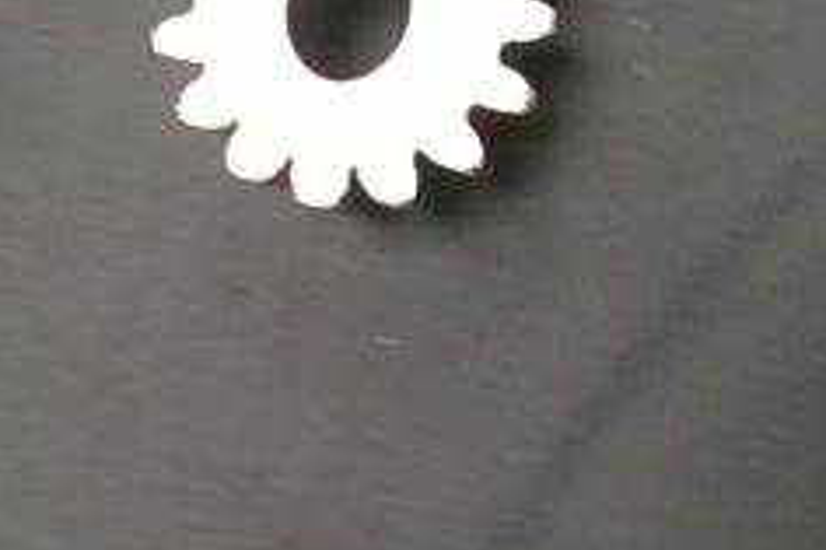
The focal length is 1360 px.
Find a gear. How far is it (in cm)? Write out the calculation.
Location: (309, 124)
Edges: (195, 0), (552, 17)
Span in pixels = sqrt((552 - 195)**2 + (17 - 0)**2) = 357 px
True span ~ 3.9 cm
Distance = focal length * true span / span in pixels = 1360 * 3.9 / 357 = 14.9 cm
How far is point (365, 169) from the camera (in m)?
0.146
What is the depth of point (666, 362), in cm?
16.3
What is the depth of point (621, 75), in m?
0.160
